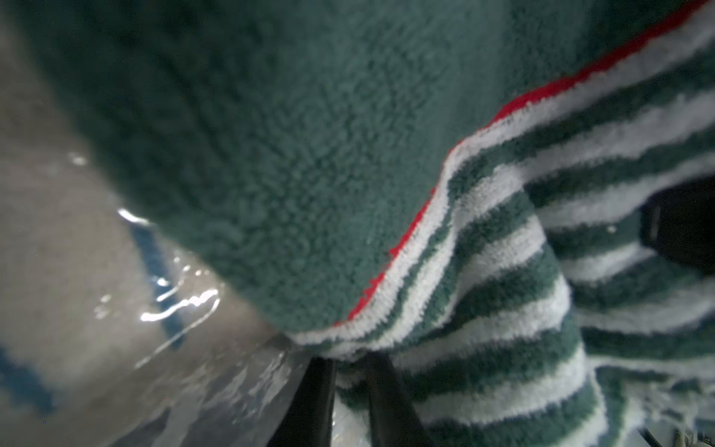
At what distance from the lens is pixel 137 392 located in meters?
0.07

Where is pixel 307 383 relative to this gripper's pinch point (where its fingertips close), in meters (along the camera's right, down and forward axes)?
(-0.013, -0.005, -0.024)

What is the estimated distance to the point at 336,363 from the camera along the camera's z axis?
8.9 cm

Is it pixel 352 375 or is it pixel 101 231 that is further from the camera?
pixel 352 375

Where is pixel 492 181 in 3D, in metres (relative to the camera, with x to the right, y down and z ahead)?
(0.041, -0.009, 0.074)

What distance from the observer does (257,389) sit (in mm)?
87

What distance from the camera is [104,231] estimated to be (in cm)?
6.4

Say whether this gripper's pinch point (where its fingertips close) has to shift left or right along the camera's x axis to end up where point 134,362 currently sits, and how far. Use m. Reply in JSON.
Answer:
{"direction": "left", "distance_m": 0.061}

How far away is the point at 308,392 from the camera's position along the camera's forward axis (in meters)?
0.07

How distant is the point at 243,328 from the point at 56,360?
4.3cm

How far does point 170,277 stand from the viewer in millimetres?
73

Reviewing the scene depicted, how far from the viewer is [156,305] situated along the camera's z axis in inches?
2.81

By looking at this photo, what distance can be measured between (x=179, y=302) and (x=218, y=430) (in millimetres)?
42

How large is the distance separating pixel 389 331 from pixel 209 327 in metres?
0.06

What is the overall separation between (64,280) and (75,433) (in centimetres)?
3.7

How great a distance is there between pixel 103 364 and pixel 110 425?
1.6cm

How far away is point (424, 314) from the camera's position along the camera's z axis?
8.9cm

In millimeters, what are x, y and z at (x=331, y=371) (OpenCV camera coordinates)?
(-7, 48, 81)

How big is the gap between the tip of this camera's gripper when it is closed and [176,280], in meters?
0.07

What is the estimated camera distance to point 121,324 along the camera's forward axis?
2.65 inches

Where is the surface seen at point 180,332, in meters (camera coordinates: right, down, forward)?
(-0.052, 0.033, 0.075)

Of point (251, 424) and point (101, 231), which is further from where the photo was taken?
point (251, 424)
